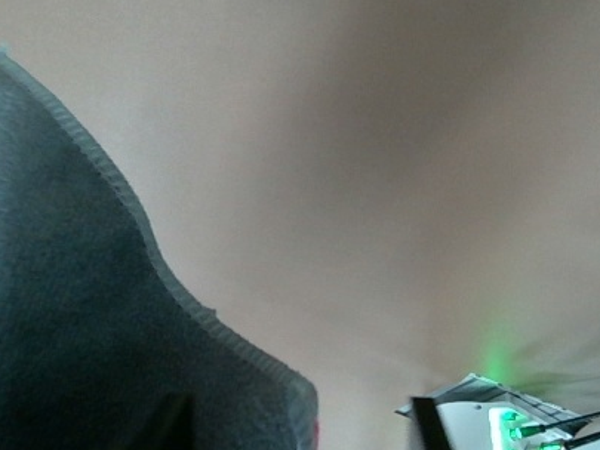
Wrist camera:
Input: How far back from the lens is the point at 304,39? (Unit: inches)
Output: Approx. 16.2 in
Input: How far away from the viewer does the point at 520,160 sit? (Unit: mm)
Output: Approx. 460 mm
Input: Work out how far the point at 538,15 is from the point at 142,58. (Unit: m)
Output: Approx. 0.293 m
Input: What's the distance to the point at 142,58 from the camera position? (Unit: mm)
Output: Approx. 453 mm
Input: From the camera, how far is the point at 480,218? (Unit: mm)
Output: Approx. 521 mm
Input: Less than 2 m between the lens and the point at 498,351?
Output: Yes
